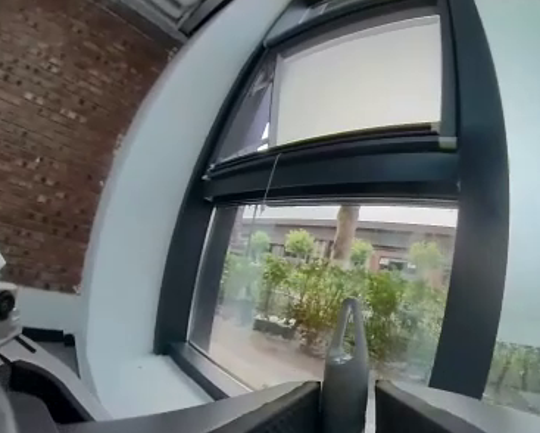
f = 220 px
Q1. What depth does the camera see the spot at pixel <287, 357> at? Use centimeters. Answer in JSON.
A1. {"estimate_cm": 51.7}

Q2. Does the gap between the lens and the slim grey broom handle seen at <340, 399> exceed 5 centimeters? Answer in JSON.
A2. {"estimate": true}

Q3. Please determine whether the spot at pixel <203, 308> is closer to the camera than the spot at pixel <268, 270>. Answer in JSON.
A3. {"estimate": false}

Q4. i need the depth for the spot at pixel <425, 106>
Use centimeters. Answer in JSON.
A4. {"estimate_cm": 47.9}

Q5. Which has more distance from the camera: the spot at pixel <206, 240> or the spot at pixel <252, 296>? Answer in JSON.
A5. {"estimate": "spot at pixel <206, 240>"}

Q6. what depth is the spot at pixel <253, 320> at
Use centimeters. Answer in JSON.
A6. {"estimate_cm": 64.9}

